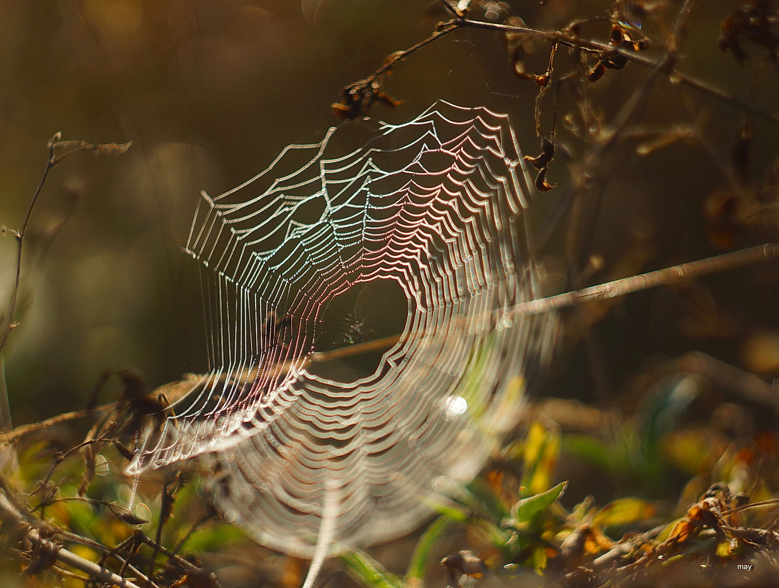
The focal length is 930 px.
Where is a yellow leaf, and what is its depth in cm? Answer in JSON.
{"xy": [623, 512], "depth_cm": 26.5}
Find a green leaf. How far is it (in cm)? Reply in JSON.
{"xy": [534, 506], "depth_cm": 25.5}
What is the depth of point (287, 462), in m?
0.343
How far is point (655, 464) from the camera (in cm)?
28.8
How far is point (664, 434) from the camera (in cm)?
29.7
